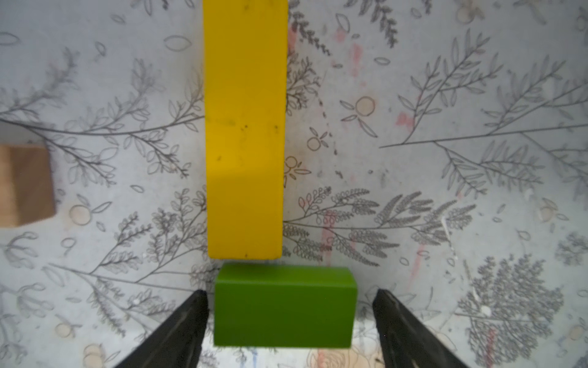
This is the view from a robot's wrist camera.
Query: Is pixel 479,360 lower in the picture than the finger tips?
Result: yes
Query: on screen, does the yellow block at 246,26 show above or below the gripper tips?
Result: above
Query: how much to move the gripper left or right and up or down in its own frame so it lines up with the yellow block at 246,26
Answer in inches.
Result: 0.6 inches to the left, 4.0 inches up
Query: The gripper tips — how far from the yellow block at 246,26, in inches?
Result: 4.2 inches
